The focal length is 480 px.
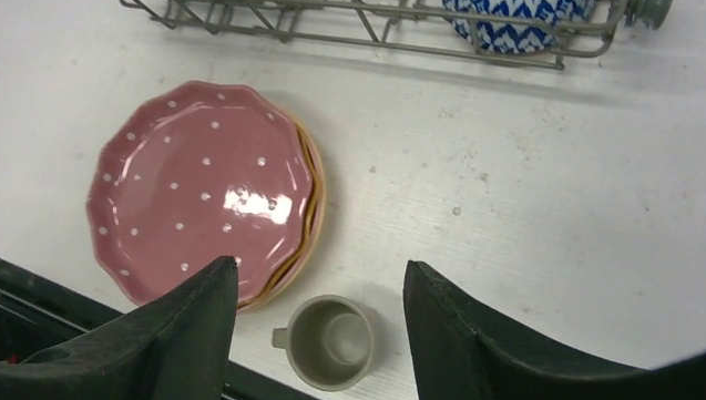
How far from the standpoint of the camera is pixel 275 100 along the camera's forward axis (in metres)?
0.453

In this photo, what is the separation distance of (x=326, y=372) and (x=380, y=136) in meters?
0.197

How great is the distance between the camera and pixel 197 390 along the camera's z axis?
10.1 centimetres

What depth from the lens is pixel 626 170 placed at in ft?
1.159

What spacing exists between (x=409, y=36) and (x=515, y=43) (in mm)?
96

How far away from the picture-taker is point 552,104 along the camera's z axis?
37.8 centimetres

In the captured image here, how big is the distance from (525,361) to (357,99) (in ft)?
1.234

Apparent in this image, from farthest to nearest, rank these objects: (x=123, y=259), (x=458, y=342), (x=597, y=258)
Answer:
(x=123, y=259)
(x=597, y=258)
(x=458, y=342)

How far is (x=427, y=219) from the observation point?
15.32 inches

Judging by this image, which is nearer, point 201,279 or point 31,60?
point 201,279

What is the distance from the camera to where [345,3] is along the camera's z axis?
415 millimetres

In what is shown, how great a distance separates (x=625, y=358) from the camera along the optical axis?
0.331 m

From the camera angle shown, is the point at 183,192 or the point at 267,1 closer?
the point at 183,192

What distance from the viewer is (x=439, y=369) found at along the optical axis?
0.102 meters

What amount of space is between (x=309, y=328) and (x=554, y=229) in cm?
19.7

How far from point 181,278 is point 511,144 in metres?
0.285

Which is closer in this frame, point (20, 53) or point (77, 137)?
point (77, 137)

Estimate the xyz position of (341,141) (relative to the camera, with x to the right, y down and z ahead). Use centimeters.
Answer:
(-1.0, -5.1, 42.4)

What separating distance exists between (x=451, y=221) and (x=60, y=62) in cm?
49.4

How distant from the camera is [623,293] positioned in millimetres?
339

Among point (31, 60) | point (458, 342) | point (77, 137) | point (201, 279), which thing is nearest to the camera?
point (458, 342)

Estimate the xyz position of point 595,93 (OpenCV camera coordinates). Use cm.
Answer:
(18.2, -8.0, 37.0)

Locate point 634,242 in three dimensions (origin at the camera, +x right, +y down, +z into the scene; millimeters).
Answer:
(196, 29, 343)
